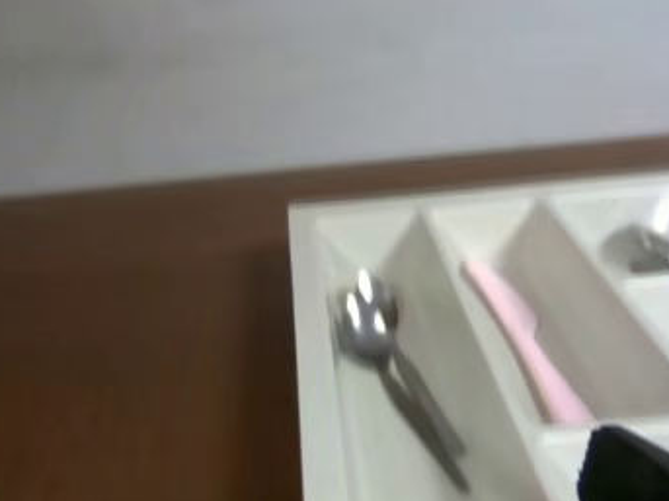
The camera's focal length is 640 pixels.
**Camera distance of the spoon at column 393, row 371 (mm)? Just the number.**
373

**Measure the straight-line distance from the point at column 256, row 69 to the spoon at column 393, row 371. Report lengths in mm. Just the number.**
336

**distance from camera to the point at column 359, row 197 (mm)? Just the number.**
573

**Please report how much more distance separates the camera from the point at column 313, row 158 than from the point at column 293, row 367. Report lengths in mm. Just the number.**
249

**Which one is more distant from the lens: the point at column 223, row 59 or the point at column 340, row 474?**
point at column 223, row 59

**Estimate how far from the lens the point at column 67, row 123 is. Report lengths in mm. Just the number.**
593

